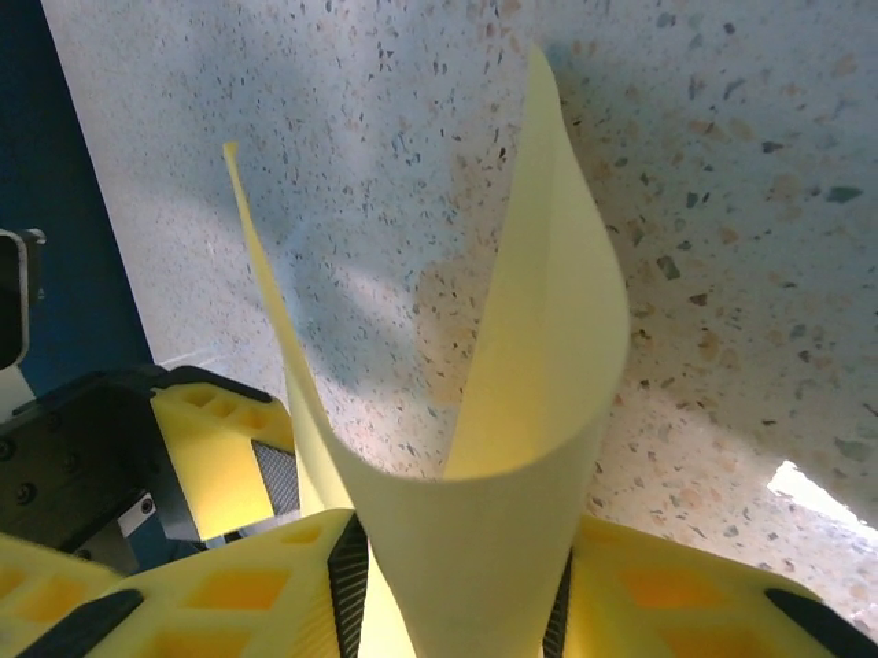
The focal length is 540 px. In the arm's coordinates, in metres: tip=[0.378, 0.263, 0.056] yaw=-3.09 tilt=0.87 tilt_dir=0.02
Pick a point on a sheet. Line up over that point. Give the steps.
Sheet: pixel (537, 358)
Going straight down, the gripper lands at: (449, 533)
Error right in the picture ≈ -0.019 m (as if seen from straight overhead; perspective puts the point's pixel right of the landing spot)
Error up in the picture ≈ 0.012 m
Picture right, in the arm's axes = (cos(yaw), sin(yaw)) = (cos(-3.09), sin(-3.09)) = (-0.999, -0.052)
Picture up, in the arm's axes = (-sin(yaw), cos(yaw)) = (0.052, -0.999)
Move = error right * picture right + error up * picture up = -0.019 * (-0.999, -0.052) + 0.012 * (0.052, -0.999) = (0.020, -0.011) m
Goal = tip + move = (0.378, 0.263) + (0.020, -0.011) = (0.398, 0.252) m
Distance to move = sqrt(0.020^2 + (-0.011)^2) = 0.023 m
Lined up before the move (within 0.02 m)? 0.023 >= 0.02, so no
